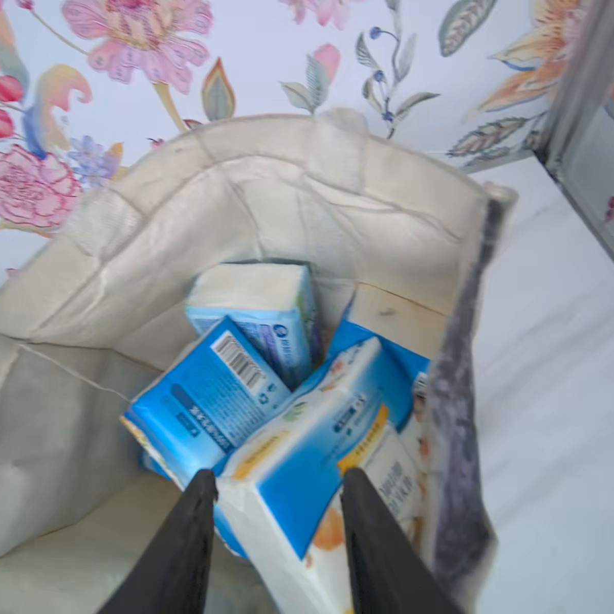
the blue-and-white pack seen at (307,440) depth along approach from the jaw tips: 69 millimeters
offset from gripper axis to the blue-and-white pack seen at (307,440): Right: 15 millimeters, then down: 59 millimeters
